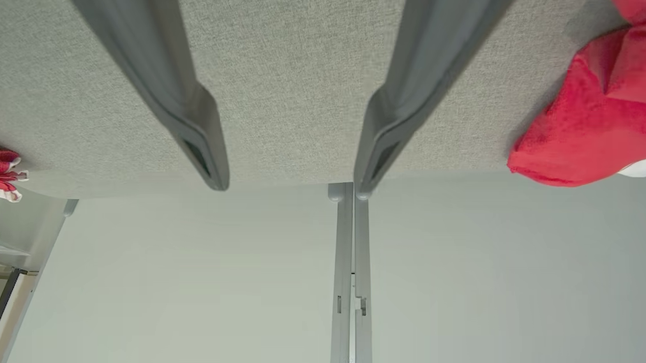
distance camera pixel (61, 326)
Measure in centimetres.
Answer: 78.9 centimeters
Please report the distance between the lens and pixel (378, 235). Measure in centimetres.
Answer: 70.5 centimeters
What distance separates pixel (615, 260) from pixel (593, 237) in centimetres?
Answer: 5.0 centimeters
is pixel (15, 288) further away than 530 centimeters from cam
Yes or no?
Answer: No
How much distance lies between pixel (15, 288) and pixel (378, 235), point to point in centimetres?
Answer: 459.8 centimeters
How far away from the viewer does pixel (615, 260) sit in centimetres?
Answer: 56.7 centimeters
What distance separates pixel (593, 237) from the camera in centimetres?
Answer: 59.5 centimeters
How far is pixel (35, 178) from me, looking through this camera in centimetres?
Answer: 48.7 centimeters
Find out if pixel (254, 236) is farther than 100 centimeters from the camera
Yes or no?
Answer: No
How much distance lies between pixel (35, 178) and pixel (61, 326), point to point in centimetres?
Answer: 56.7 centimeters
